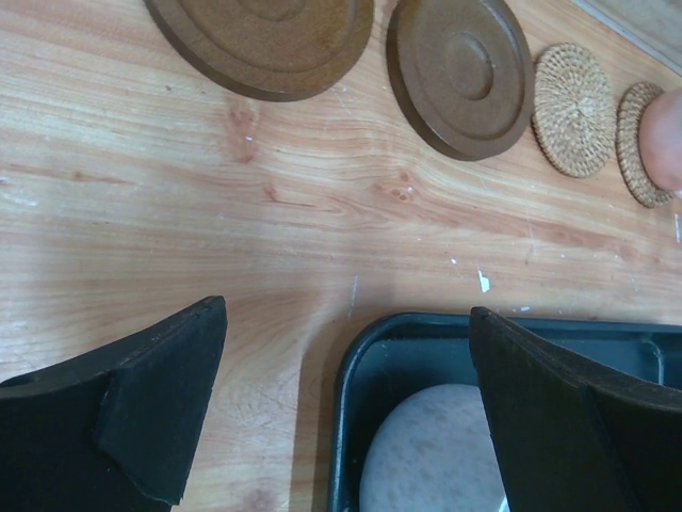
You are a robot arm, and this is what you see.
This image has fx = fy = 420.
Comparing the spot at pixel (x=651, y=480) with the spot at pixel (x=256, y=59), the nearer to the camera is the spot at pixel (x=651, y=480).
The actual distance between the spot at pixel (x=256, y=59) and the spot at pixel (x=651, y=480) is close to 191mm.
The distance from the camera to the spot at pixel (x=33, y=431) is 59mm.
